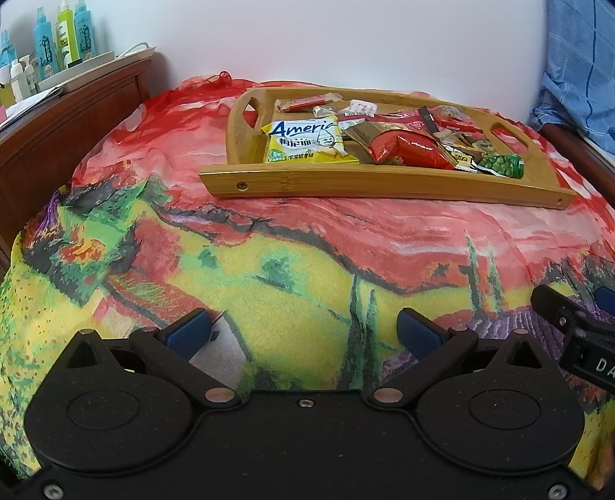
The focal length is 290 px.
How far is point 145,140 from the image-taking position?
0.334m

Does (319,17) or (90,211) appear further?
(319,17)

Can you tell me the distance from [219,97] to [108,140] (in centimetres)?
21.3

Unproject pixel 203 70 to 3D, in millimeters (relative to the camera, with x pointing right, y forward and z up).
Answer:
(-237, 550, 400)

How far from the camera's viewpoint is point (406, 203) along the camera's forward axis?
0.215m

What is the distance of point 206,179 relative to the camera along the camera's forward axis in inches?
7.77

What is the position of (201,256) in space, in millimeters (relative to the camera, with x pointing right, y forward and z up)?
(-68, 179, -9)

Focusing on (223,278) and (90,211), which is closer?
(223,278)

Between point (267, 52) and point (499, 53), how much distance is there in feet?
1.815

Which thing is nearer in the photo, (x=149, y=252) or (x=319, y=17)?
(x=149, y=252)

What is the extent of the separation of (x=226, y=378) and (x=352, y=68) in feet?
2.068

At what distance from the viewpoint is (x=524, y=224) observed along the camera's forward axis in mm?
204

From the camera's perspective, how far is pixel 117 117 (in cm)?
40.9

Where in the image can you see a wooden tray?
[384,185]

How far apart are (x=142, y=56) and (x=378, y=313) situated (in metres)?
0.651

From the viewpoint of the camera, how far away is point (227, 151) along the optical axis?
0.213m

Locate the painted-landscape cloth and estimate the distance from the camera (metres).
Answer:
[292, 246], 0.183 metres

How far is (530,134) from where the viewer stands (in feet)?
1.568

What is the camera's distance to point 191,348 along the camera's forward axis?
0.384 feet
